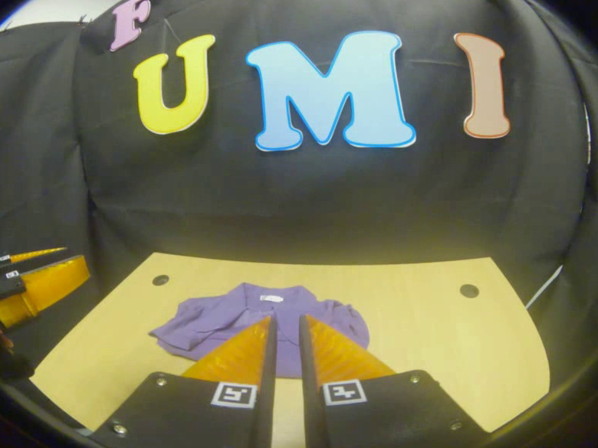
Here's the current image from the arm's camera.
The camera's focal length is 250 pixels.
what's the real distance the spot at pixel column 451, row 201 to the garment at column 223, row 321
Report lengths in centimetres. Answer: Around 64.5 cm.
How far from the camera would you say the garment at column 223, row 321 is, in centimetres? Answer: Around 51.1 cm.
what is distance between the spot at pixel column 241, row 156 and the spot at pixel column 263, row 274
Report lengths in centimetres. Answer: Around 37.6 cm.
